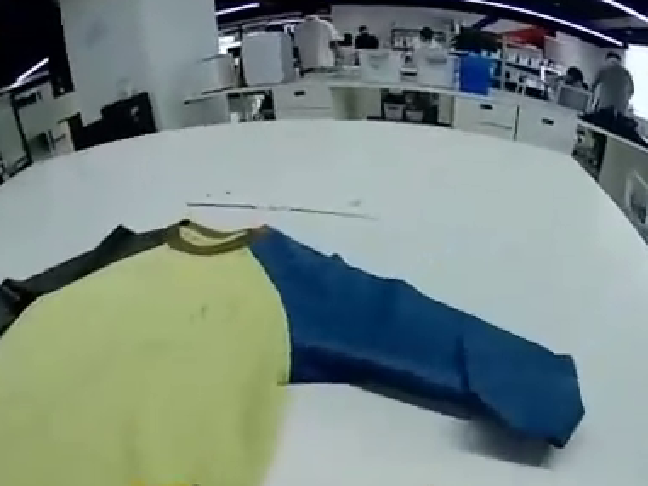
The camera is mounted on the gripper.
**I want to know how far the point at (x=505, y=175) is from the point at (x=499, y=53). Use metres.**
5.48 meters

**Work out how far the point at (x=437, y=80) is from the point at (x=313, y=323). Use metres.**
2.27 meters

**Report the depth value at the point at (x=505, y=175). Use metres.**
0.61 meters

